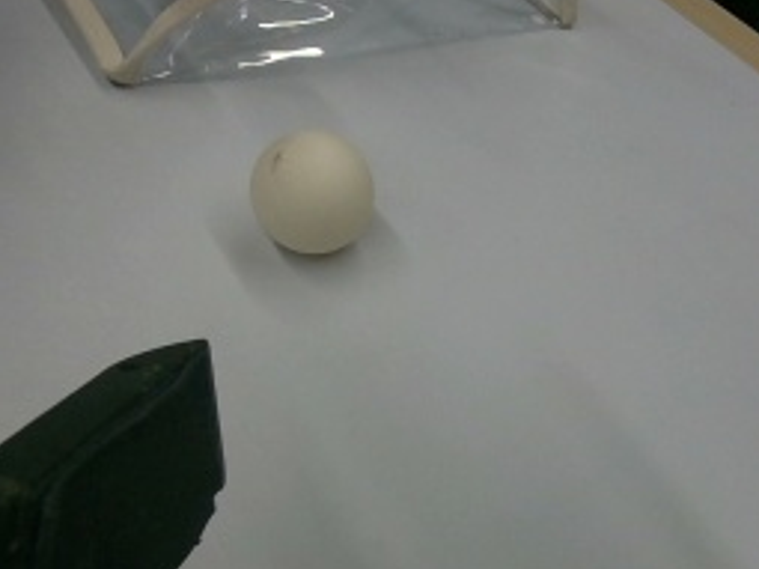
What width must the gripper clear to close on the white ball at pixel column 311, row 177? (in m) 0.036 metres.
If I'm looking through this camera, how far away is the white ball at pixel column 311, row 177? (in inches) 7.6 inches.
